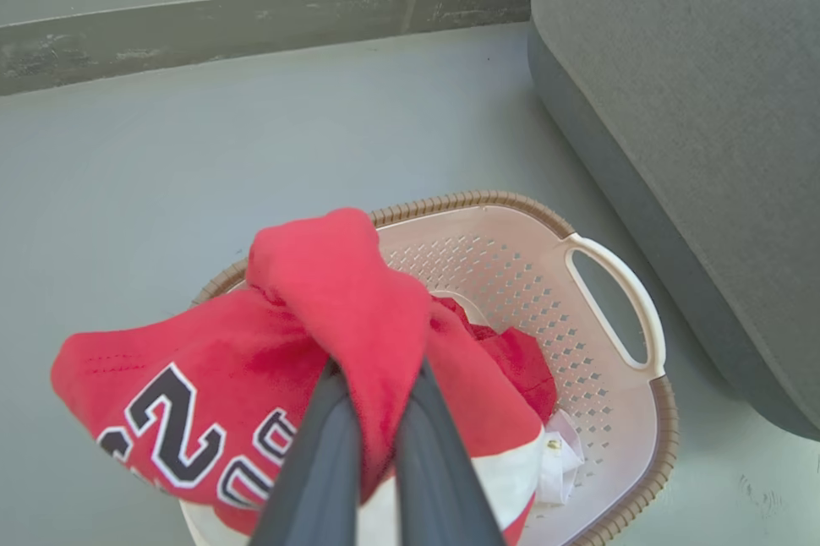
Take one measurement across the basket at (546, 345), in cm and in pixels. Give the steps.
Real size ≈ 22.5 cm
Edge pixels: (480, 192), (624, 526)
Apparent size = √((624 - 480)² + (526 - 192)²) = 364 px
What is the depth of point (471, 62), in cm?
56.0
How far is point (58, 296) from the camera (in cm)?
36.2
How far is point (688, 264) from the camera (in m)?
0.377
